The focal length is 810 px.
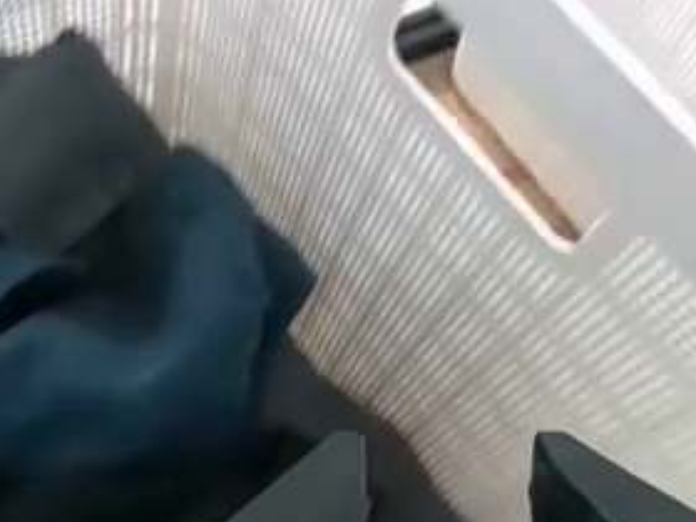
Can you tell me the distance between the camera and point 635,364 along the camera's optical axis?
0.211 m

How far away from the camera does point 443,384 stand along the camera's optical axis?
283 millimetres

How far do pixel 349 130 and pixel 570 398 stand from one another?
0.110 metres

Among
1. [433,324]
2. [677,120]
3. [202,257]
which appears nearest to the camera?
[677,120]

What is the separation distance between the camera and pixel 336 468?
90 mm

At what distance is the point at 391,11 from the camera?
9.08 inches

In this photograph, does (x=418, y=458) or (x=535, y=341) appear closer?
(x=535, y=341)

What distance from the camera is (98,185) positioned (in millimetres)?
248

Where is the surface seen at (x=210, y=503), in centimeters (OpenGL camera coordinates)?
(-3.7, -6.6, -21.5)

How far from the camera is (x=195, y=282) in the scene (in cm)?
21.3

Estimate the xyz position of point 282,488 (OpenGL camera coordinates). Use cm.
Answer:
(-0.7, -2.4, -8.4)

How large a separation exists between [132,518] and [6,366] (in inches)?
1.99

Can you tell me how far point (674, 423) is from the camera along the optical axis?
0.208 metres

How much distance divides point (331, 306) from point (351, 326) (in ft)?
0.039

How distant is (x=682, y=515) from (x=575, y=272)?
14.5 centimetres

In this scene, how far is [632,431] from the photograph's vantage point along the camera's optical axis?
0.221 metres

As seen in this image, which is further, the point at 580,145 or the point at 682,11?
the point at 682,11

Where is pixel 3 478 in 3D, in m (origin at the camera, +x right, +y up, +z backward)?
(-0.077, -0.049, -0.180)

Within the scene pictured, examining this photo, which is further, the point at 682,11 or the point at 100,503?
the point at 682,11

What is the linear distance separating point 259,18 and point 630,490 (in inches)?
9.02

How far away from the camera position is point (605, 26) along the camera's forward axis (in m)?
0.355

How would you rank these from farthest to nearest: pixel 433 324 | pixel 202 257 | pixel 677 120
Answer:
pixel 433 324 → pixel 202 257 → pixel 677 120

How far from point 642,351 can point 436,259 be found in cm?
7.4
